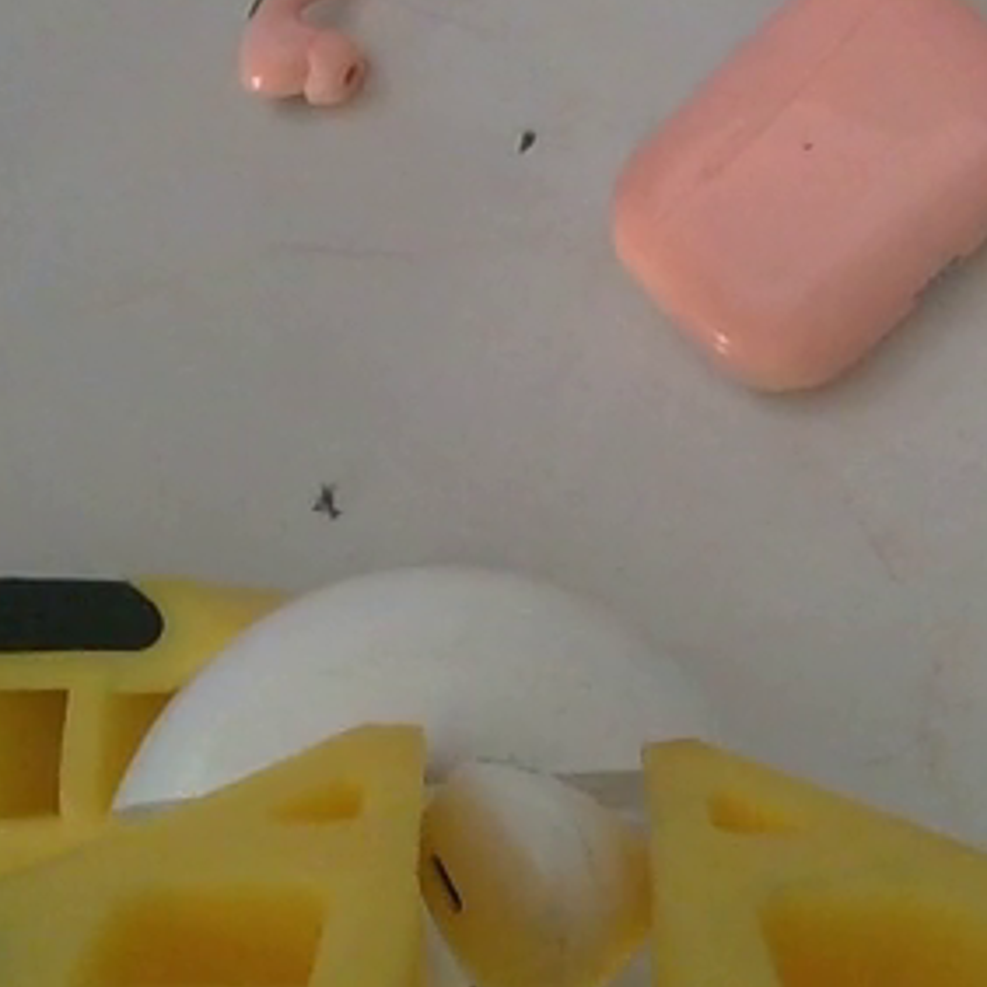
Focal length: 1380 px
[request] Find the true width of the salmon-pink charging case seen at x=869, y=138. Give it in centimeters. Answer in a sentence.
[reply] Width-wise, the salmon-pink charging case seen at x=869, y=138 comes in at 5.8 cm.
[request] Using depth, how far is the salmon-pink charging case seen at x=869, y=138 from the earbud seen at x=288, y=54? Give it in centimeters. Answer in a sentence.
[reply] The estimated distance from the earbud seen at x=288, y=54 to the salmon-pink charging case seen at x=869, y=138 is 10.6 cm.
[request] Let me know the depth of the salmon-pink charging case seen at x=869, y=138. Give it in centimeters. Answer in a sentence.
[reply] In camera coordinates, the salmon-pink charging case seen at x=869, y=138 has a depth of 18.4 cm.
